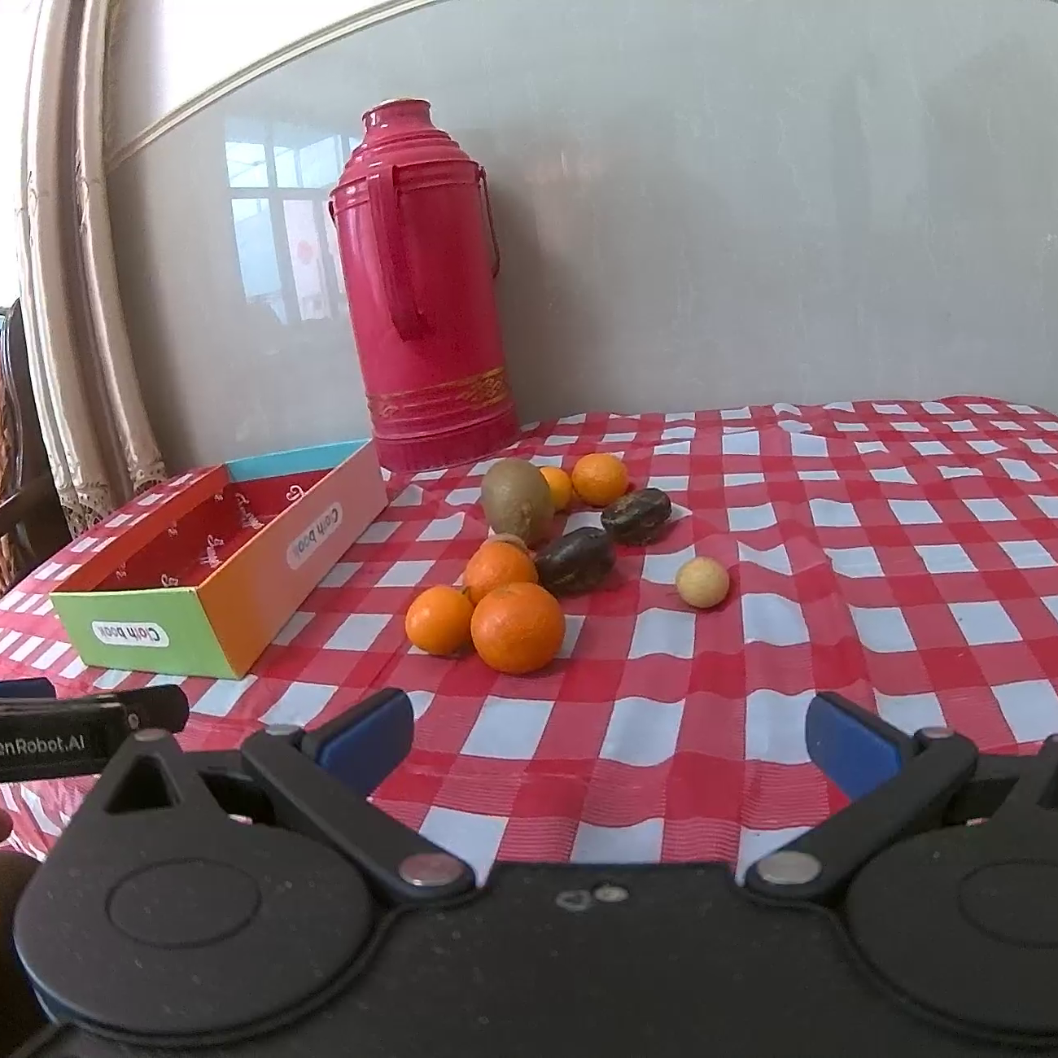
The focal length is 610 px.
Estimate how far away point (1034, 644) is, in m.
0.23
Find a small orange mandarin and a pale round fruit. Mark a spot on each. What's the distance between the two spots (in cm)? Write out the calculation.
Small orange mandarin: at (439, 615), depth ≈ 27.7 cm
Pale round fruit: at (701, 582), depth ≈ 28.8 cm
Difference in the image plane ≈ 12.5 cm
Depth difference = 28.8 − 27.7 = 1.1 cm
Distance = √(difference in the image plane² + depth difference²) = √(12.5² + 1.1²) = 12.5 cm
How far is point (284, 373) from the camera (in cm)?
68.8
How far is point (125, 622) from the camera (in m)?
0.26
